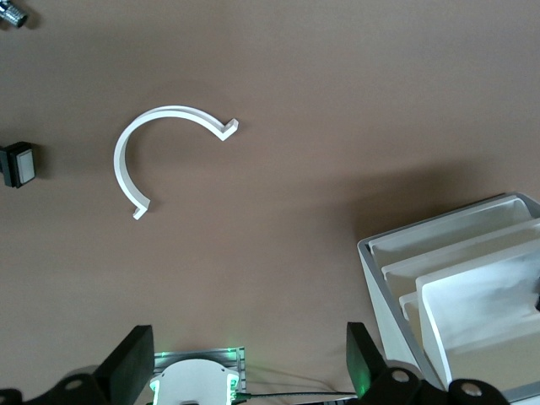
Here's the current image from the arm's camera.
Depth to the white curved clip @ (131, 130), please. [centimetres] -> The white curved clip @ (131, 130) lies at roughly 40.1 centimetres from the camera.
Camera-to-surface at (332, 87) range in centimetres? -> By my estimate, the surface at (332, 87) is 41.4 centimetres from the camera.
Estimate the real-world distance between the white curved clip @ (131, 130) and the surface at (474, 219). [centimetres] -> Between the white curved clip @ (131, 130) and the surface at (474, 219), the distance is 52.9 centimetres.
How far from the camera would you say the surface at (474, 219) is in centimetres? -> The surface at (474, 219) has a depth from the camera of 52.5 centimetres.
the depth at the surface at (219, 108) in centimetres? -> The distance between the camera and the surface at (219, 108) comes out to 41.3 centimetres.
